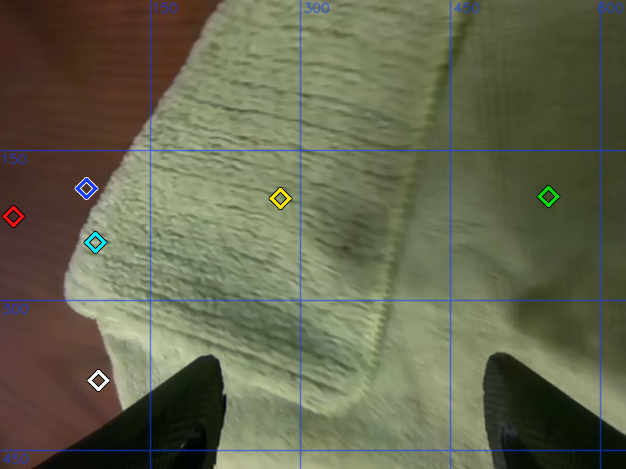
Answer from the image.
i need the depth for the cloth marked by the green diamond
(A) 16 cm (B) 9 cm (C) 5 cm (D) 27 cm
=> (B)
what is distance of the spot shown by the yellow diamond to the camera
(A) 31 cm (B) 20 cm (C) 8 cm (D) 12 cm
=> (D)
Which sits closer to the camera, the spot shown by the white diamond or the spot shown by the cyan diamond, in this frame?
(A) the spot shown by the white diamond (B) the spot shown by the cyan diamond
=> (B)
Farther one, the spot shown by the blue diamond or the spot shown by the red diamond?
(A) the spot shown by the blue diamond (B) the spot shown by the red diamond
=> (B)
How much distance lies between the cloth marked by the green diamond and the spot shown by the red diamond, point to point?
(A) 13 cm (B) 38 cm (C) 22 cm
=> (C)
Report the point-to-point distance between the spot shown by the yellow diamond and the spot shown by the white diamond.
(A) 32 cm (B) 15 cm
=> (B)
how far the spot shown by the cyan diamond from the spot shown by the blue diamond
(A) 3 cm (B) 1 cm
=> (A)
